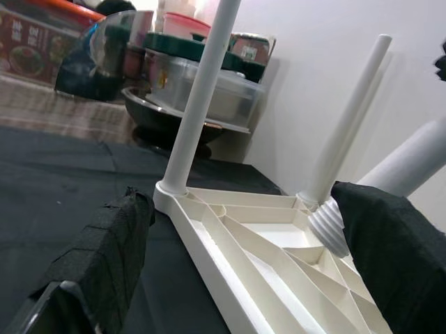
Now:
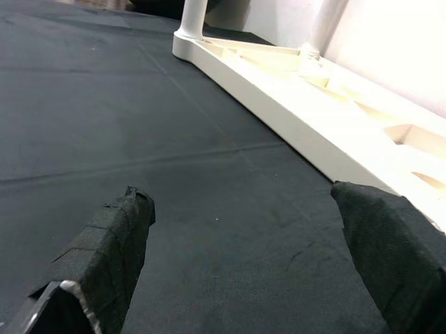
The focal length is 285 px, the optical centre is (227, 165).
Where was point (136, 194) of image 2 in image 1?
on the gripper
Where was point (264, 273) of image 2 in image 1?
out of view
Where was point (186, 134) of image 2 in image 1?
out of view
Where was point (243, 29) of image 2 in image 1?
[243, 161]
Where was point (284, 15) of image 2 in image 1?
[283, 156]
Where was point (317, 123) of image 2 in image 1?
out of view
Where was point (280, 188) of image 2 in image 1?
out of view
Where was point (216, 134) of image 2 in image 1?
out of view
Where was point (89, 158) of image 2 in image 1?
out of view
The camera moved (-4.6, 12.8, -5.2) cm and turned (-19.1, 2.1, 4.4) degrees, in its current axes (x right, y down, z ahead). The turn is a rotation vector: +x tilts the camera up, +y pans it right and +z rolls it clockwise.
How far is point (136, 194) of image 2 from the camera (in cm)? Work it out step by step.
Same point in image 1: it moves with the camera, so can't triangulate
Depth by eye ≈ 9.2 cm
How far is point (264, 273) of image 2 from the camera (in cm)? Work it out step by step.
Same point in image 1: out of view, so can't triangulate
Depth by eye ≈ 19.1 cm
